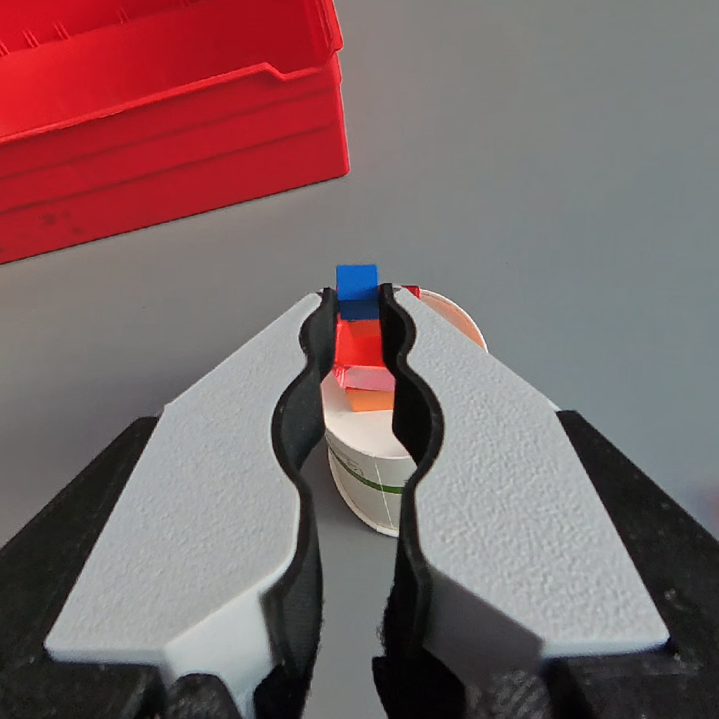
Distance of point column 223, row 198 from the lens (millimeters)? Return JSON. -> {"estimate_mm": 368}
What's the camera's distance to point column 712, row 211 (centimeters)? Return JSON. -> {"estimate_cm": 33.3}
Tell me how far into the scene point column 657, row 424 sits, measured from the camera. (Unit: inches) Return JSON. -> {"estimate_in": 11.7}
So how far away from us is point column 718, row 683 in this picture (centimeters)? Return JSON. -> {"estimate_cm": 6.1}
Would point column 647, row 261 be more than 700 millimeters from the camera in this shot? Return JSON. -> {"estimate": false}
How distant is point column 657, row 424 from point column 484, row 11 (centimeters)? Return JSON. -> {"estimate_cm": 29.3}
